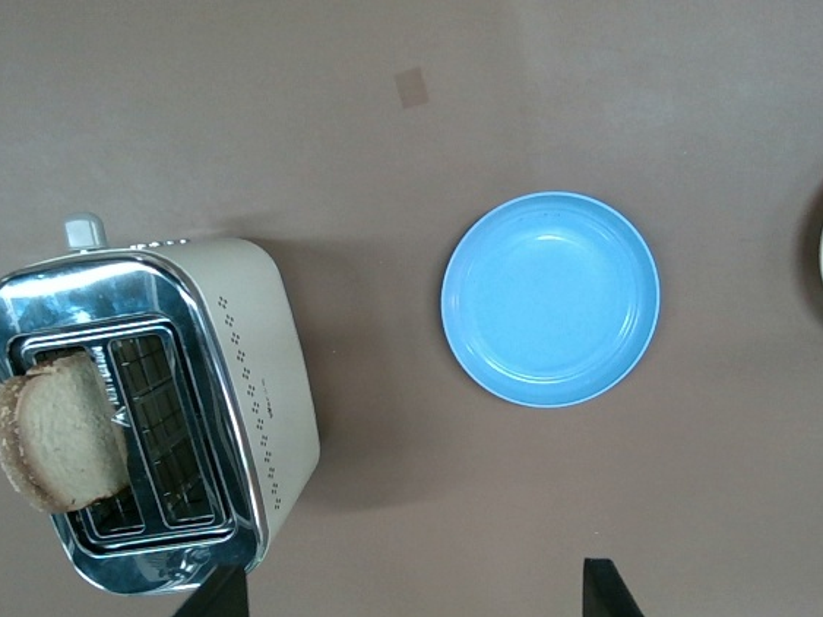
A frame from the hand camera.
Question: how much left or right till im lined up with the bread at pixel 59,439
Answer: 24.6 cm left

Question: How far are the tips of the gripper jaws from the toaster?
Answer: 27.3 cm

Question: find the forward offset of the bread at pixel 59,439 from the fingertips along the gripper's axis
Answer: 19.8 cm

